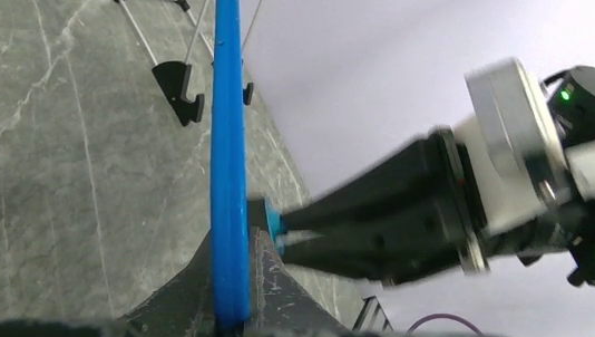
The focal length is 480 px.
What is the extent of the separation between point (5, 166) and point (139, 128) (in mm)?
157

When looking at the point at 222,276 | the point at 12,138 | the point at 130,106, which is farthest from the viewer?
the point at 130,106

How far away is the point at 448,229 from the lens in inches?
9.44

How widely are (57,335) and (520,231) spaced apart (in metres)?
0.296

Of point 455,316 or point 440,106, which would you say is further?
point 455,316

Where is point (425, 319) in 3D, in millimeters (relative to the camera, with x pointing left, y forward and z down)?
(-206, 790, 246)

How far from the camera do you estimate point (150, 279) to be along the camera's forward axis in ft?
1.238

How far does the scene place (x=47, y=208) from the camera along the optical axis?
320 millimetres

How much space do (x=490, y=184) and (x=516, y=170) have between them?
3.6 centimetres

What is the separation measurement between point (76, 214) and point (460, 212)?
26.1 centimetres

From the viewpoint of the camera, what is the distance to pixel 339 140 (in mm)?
779

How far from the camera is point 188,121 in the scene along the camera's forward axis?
52.1 cm

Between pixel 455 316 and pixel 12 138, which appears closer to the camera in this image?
pixel 12 138

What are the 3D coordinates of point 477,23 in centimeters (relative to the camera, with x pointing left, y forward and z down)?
(-24.7, 68.6, -19.9)

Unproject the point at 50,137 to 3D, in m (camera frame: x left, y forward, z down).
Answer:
(0.186, 0.350, -0.023)

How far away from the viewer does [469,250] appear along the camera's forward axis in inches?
9.64

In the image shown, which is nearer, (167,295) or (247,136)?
(167,295)

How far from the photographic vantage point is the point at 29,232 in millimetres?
299

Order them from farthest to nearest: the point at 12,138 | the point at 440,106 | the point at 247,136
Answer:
the point at 440,106
the point at 247,136
the point at 12,138

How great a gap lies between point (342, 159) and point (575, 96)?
20.46 inches

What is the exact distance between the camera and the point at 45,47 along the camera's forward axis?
1.266 feet

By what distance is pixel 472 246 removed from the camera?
246 mm

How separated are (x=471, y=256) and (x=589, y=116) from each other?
101 mm
